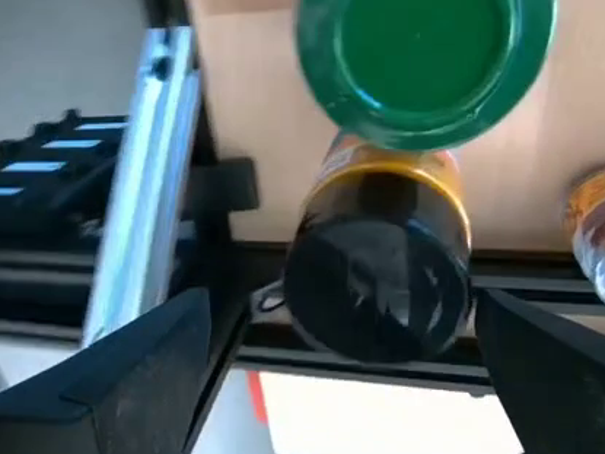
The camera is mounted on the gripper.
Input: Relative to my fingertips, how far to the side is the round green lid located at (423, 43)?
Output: 0.5 inches right.
